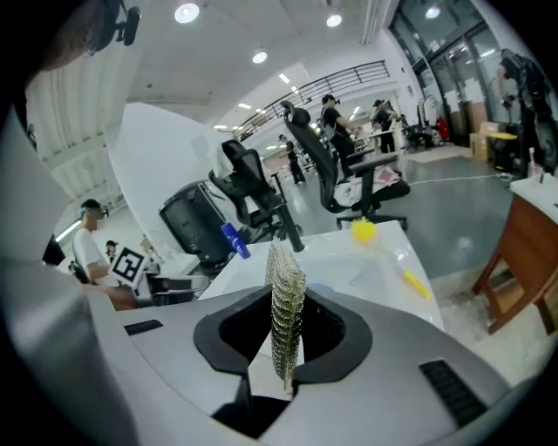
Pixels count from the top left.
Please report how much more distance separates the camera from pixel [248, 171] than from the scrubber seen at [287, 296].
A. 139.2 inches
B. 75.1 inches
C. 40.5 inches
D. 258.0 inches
C.
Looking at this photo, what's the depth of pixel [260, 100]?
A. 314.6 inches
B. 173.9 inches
B.
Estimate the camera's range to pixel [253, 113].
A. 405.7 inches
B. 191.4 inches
B.
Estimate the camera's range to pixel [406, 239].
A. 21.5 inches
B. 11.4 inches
B.
